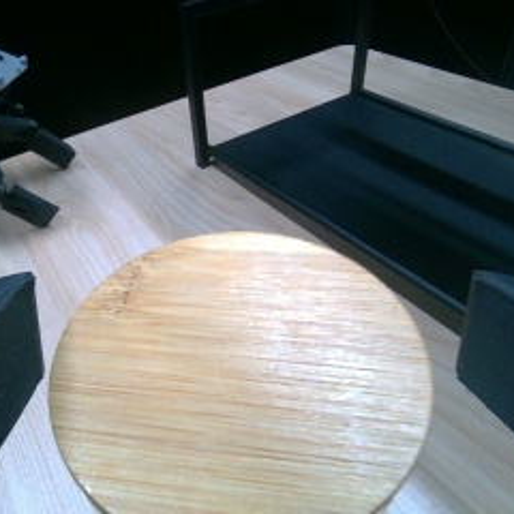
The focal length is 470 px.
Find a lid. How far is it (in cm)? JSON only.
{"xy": [240, 363], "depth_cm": 8.3}
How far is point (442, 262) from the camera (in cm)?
29.2
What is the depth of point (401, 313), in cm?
8.8
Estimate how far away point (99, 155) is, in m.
0.473
